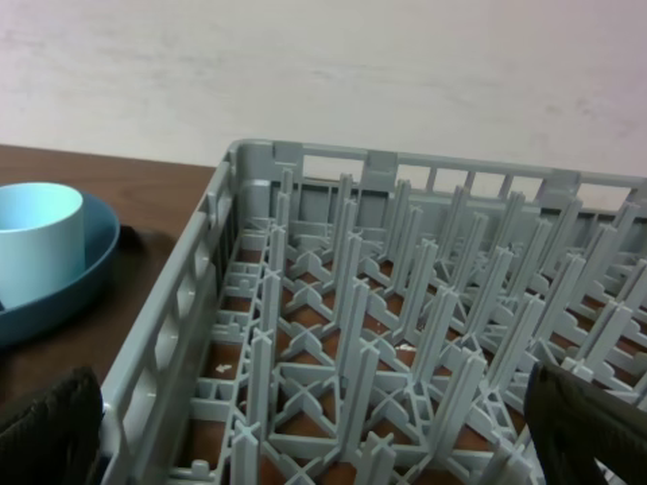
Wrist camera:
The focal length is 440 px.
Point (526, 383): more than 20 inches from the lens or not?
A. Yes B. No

B.

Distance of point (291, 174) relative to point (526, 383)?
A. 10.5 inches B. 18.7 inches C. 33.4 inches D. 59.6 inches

A.

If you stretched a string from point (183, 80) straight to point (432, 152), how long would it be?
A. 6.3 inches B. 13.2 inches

B.

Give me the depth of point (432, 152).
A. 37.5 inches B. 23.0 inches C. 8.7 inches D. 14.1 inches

B.

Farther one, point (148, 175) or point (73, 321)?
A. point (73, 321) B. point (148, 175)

B.

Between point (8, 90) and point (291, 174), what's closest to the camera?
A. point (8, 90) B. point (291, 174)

B.

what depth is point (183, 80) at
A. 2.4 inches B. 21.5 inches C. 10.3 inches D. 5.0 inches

B.

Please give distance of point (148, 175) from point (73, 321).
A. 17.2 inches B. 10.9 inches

B.

